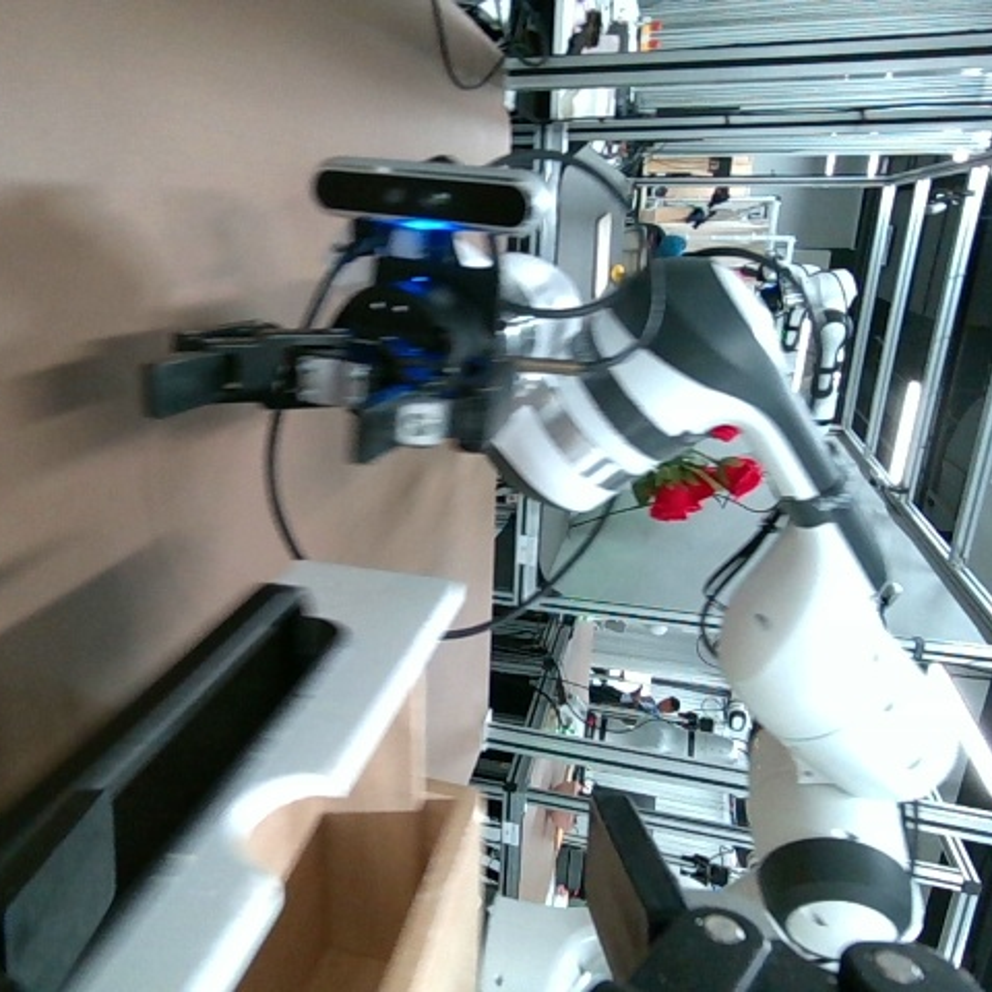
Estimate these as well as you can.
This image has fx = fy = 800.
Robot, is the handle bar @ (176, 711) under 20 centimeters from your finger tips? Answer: Yep.
